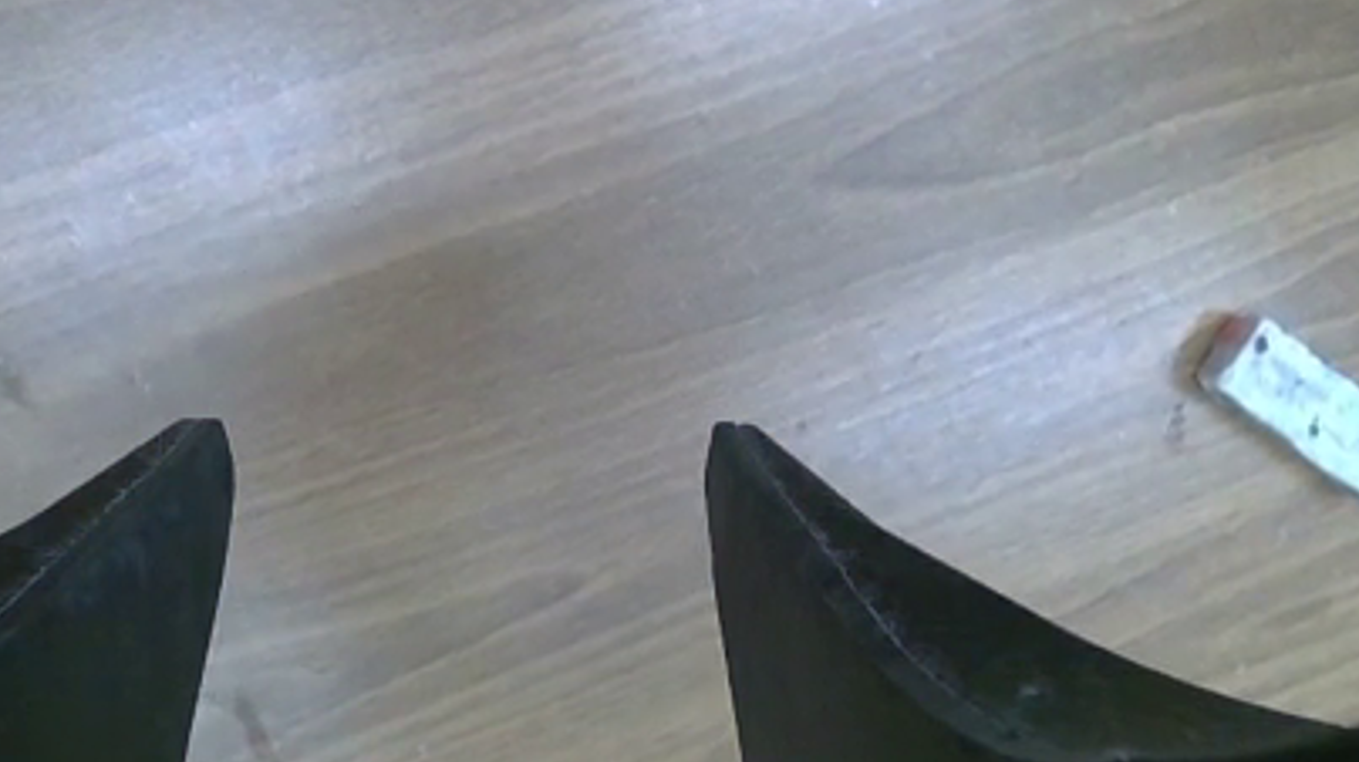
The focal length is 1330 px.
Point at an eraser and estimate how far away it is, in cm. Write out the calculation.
Pixel: (1313, 409)
Edges: (1281, 439), (1330, 367)
Span in pixels = √((1330 − 1281)² + (439 − 367)²) = 87 px
Actual span ≈ 2.1 cm
Distance from the camera = focal length × actual span / span in pixels = 1330 × 2.1 / 87 = 32.1 cm
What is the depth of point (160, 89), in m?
0.28
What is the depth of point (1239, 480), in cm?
31.8
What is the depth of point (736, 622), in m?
0.13
